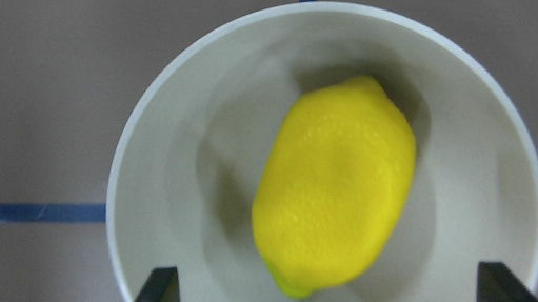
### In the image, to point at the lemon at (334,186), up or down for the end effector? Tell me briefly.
Up, in the image.

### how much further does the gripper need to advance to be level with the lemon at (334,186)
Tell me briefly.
Approx. 0.023 m.

